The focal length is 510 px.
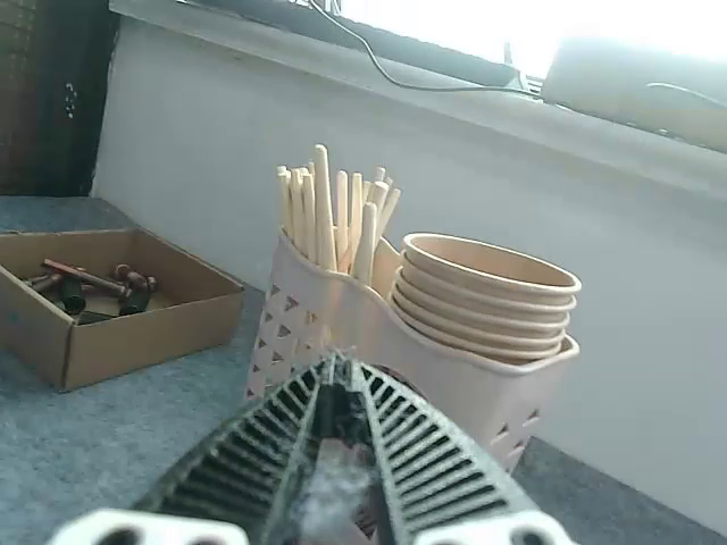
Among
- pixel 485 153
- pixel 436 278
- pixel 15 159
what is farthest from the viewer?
pixel 15 159

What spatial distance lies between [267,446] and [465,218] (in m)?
0.397

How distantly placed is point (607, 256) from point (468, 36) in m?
0.537

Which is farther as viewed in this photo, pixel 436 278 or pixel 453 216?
pixel 453 216

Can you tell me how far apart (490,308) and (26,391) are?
0.977 ft

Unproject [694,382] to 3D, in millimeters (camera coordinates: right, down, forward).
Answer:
(249, 85, 402)

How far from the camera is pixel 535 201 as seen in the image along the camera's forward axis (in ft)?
1.436

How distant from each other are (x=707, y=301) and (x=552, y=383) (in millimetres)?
253

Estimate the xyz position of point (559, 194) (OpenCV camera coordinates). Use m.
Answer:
(0.152, -0.066, 0.428)

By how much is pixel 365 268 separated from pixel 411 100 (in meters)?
0.274

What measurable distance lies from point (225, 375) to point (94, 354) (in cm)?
9.6

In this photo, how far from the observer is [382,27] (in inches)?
17.42

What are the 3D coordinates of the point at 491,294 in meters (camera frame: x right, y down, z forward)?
(0.040, 0.008, 0.181)

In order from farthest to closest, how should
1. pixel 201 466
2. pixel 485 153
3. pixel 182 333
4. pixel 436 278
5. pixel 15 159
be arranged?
1. pixel 15 159
2. pixel 485 153
3. pixel 182 333
4. pixel 436 278
5. pixel 201 466

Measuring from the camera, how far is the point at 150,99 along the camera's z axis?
0.628 metres

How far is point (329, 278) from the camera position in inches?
9.04

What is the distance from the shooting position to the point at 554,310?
18.7cm

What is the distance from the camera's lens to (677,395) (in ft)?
1.341

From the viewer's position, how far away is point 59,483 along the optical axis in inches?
10.39

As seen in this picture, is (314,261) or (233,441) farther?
(314,261)

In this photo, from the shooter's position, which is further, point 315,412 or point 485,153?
point 485,153

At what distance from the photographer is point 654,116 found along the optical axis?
14.37 inches

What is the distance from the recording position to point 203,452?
0.293ft
